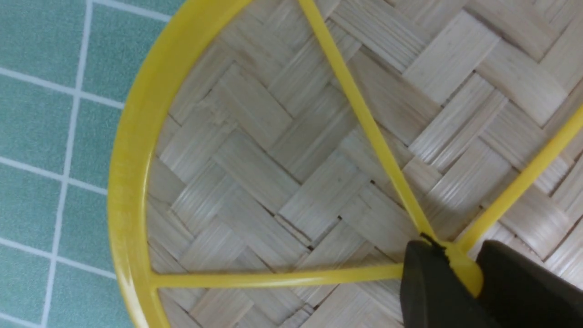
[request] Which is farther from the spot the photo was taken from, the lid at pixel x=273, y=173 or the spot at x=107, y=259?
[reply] Of the pair the lid at pixel x=273, y=173 and the spot at x=107, y=259, the one farther out is the spot at x=107, y=259.
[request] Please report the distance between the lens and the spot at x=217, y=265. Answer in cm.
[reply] Relative to the camera, the spot at x=217, y=265 sits at a depth of 13.8 centimeters.
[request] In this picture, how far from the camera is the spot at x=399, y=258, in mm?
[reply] Relative to the camera, the spot at x=399, y=258 sits at a depth of 129 millimeters.
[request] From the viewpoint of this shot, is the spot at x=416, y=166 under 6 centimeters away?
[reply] No
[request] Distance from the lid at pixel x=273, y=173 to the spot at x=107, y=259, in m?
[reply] The real-world distance between the spot at x=107, y=259 and the lid at pixel x=273, y=173 is approximately 0.112 meters.
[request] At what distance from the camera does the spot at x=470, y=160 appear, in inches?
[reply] The camera sees the spot at x=470, y=160 at a depth of 4.9 inches.
